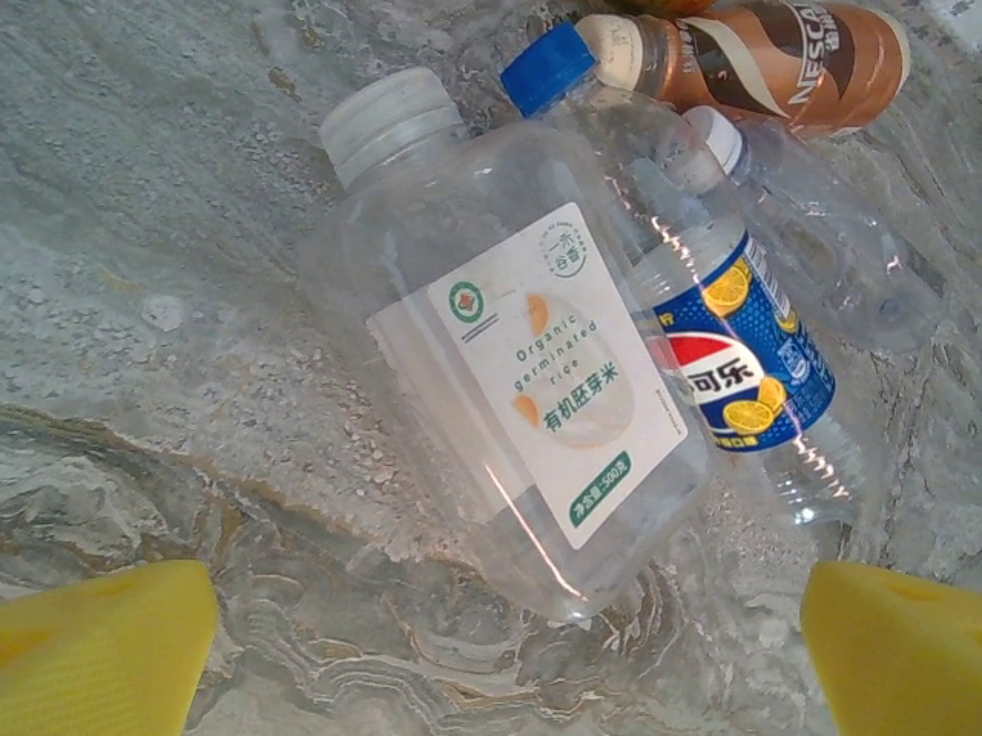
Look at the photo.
Operator: If the picture were mirrored vertically, on which side of the brown coffee bottle at pixel column 823, row 68 would the blue cap at pixel column 554, row 65 show up, right or left?
Robot: Left
Operator: Suppose I flip the picture like a mirror. Where does the brown coffee bottle at pixel column 823, row 68 land relative to the blue cap at pixel column 554, row 65: right or left?
Robot: Left
